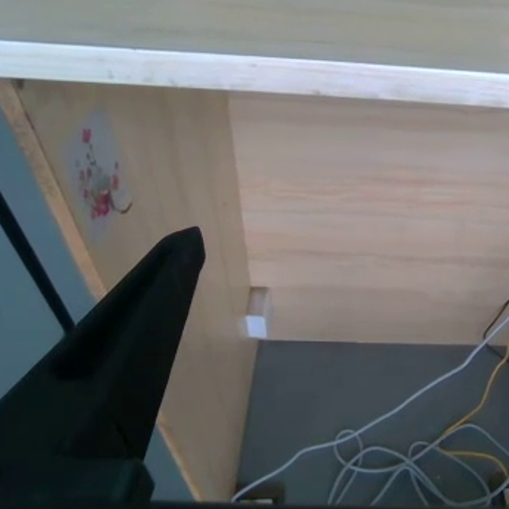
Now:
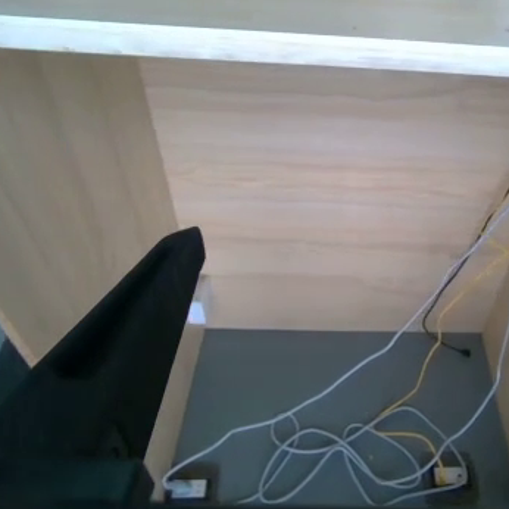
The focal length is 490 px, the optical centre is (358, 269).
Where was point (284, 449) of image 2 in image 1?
[349, 468]
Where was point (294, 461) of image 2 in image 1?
[361, 480]
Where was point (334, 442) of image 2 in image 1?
[400, 460]
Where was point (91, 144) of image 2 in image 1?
[196, 164]
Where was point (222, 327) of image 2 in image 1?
[281, 339]
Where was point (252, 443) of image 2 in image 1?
[317, 463]
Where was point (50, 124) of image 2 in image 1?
[171, 146]
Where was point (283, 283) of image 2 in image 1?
[345, 296]
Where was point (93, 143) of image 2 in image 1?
[197, 162]
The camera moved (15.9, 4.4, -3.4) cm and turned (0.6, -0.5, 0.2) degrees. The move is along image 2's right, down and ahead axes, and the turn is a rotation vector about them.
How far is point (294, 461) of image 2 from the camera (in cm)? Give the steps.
In image 1: (361, 480)
Lens distortion: small
With the camera's turn undone = (361, 480) rotated by (-0.6, 0.5, -0.2) degrees = (366, 486)
Shift in x = 366 - 294 = 72 px
Pixels from centre = 366 - 358 = 8 px
Depth = (focal length · move right - pixels from centre · move ahead) / shift = (490 · 15.9 - 8 · (-3.4)) / 72 = (7791 - (-27.2)) / 72 = 7818.2 / 72 = 108.6 cm
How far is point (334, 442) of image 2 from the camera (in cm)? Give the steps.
In image 1: (400, 460)
Lens distortion: small
With the camera's turn undone = (400, 460) rotated by (-0.6, 0.5, -0.2) degrees = (405, 466)
Shift in x = 405 - 334 = 71 px
Pixels from centre = 405 - 358 = 47 px
Depth = (focal length · move right - pixels from centre · move ahead) / shift = (490 · 15.9 - 47 · (-3.4)) / 71 = (7791 - (-159.8)) / 71 = 7950.8 / 71 = 112.0 cm
